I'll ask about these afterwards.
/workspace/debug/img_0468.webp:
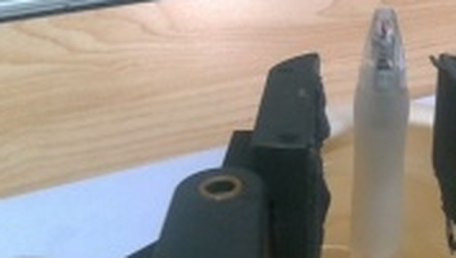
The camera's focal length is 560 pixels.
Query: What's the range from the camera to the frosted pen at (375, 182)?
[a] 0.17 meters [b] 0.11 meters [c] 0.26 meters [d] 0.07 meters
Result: b
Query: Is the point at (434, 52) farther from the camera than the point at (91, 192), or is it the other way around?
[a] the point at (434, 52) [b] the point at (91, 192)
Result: a
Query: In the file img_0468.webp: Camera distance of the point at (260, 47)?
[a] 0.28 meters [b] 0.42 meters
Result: a
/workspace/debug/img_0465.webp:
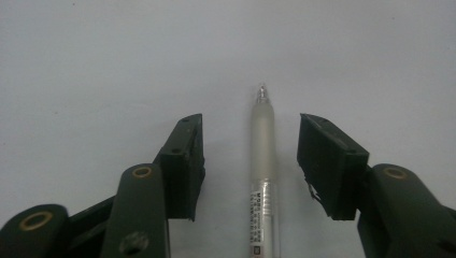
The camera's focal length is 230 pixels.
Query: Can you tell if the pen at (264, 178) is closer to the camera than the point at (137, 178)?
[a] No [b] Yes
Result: a
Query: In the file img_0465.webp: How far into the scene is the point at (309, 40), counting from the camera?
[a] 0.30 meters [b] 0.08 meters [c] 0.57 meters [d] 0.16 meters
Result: d
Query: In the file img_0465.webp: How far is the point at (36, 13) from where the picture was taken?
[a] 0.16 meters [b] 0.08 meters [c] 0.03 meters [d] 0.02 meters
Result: a
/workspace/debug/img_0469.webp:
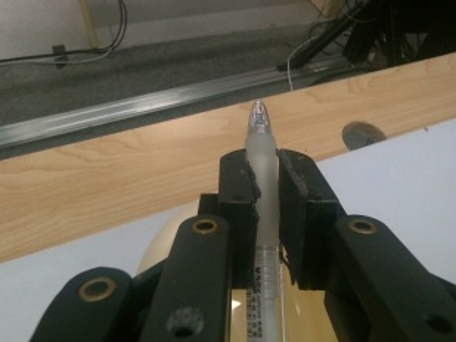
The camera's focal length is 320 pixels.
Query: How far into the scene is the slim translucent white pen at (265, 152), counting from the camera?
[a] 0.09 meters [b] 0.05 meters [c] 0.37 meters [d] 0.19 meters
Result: a
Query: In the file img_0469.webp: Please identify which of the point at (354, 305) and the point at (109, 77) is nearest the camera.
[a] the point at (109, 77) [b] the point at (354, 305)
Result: b
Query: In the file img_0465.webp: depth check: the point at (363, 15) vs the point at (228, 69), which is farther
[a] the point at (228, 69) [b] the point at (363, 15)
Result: b
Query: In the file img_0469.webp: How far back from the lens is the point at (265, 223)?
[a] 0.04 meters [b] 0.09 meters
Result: b
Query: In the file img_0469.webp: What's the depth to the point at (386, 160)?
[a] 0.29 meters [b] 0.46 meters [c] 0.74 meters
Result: a
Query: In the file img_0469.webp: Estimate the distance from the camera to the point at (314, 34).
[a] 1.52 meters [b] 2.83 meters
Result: a
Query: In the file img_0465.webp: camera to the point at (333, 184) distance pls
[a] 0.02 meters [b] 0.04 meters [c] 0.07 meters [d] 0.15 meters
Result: c
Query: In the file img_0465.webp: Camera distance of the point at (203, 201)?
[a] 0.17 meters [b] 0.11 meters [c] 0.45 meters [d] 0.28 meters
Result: b
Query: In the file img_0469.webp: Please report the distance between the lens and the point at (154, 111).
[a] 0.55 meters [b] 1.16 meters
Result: b
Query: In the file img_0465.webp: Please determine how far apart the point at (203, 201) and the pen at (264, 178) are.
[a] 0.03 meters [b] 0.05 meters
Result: a
